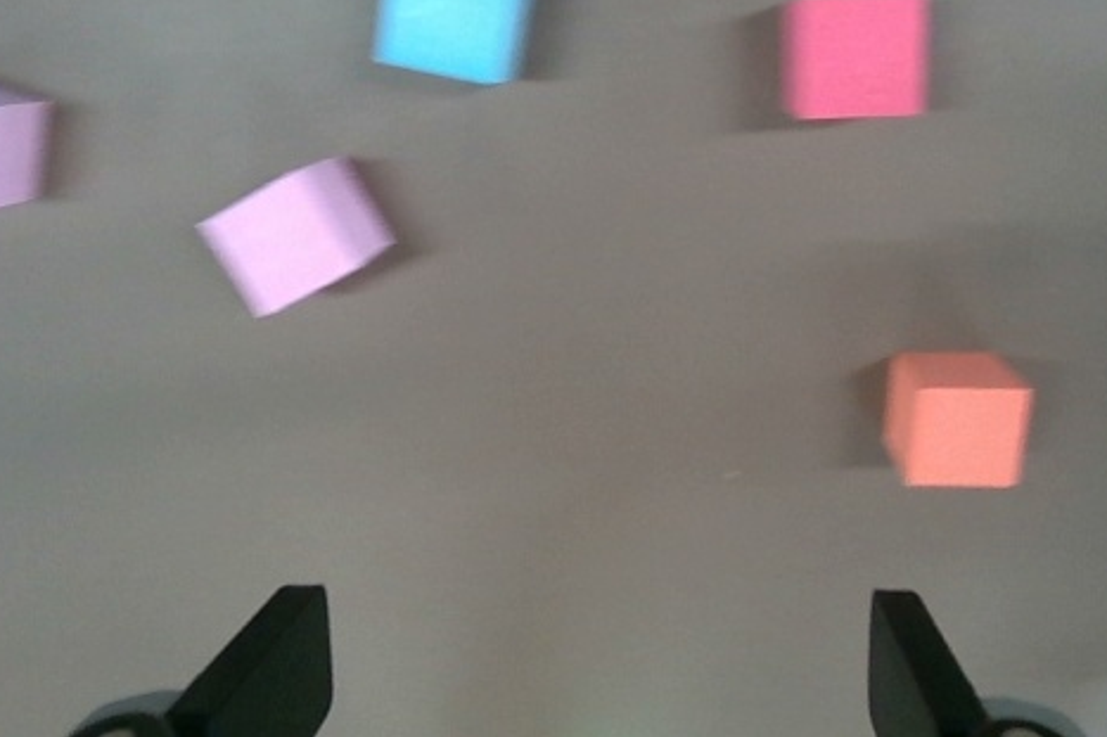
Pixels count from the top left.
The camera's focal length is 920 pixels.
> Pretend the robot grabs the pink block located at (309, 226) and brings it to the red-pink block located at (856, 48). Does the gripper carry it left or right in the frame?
right
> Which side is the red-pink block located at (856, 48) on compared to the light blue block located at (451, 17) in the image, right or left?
right
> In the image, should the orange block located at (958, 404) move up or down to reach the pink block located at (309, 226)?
up
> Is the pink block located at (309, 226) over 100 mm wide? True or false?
false
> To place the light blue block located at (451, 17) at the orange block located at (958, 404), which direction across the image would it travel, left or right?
right
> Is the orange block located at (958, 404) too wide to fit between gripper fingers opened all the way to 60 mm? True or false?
true
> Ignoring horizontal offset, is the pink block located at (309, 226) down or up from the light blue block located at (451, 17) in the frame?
down
